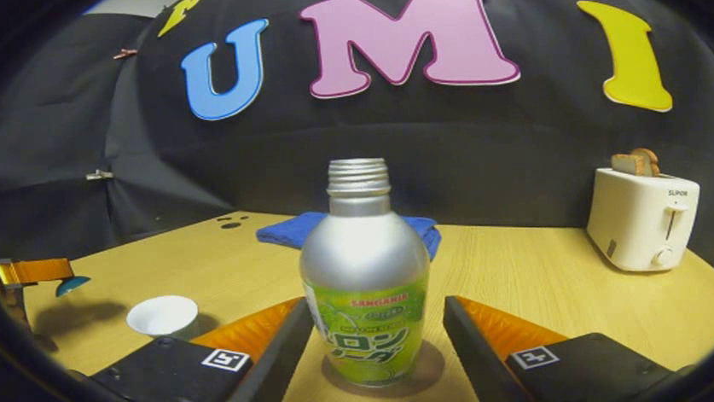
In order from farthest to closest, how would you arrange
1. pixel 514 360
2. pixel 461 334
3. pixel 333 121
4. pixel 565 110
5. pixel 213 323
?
pixel 333 121 > pixel 565 110 > pixel 213 323 > pixel 461 334 > pixel 514 360

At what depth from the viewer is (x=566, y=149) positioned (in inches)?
17.07

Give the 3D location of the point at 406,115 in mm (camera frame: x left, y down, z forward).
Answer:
(-97, -195, 533)

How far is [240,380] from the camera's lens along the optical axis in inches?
2.54

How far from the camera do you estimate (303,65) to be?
573 mm

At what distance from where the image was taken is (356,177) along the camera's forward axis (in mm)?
127

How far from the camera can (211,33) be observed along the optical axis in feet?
1.971

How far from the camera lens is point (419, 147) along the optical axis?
547mm

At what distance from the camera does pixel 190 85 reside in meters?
0.656

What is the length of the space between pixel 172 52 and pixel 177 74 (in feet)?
0.388

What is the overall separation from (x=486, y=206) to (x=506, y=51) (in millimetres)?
365

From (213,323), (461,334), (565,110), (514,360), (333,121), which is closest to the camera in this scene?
(514,360)

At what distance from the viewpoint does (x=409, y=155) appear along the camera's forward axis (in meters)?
0.559

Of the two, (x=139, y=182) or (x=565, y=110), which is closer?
(x=565, y=110)

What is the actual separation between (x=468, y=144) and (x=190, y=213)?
2.709 feet

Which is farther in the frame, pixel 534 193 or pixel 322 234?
pixel 534 193

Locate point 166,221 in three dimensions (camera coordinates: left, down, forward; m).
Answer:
(0.629, 0.060, 0.769)

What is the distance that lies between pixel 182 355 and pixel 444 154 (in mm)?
548

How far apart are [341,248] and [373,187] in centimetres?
3.4

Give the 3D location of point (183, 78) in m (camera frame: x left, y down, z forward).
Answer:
(0.520, -0.431, 0.648)

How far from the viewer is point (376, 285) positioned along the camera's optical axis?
11.5 cm

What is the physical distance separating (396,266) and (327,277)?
31mm

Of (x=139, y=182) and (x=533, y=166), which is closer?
(x=533, y=166)
